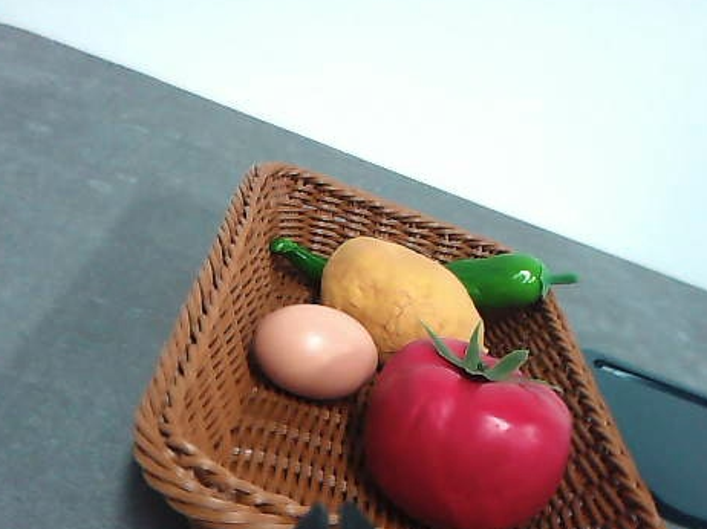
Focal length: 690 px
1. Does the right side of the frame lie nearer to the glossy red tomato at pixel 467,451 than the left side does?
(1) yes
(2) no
1
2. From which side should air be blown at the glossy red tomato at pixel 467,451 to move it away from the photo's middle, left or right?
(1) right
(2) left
2
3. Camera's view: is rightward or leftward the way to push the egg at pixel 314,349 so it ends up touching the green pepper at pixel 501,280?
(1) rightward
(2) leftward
1
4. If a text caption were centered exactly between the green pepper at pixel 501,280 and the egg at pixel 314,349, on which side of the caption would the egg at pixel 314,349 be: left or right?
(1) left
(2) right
1
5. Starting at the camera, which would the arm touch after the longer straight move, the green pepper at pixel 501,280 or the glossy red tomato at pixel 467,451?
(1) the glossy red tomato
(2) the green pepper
2
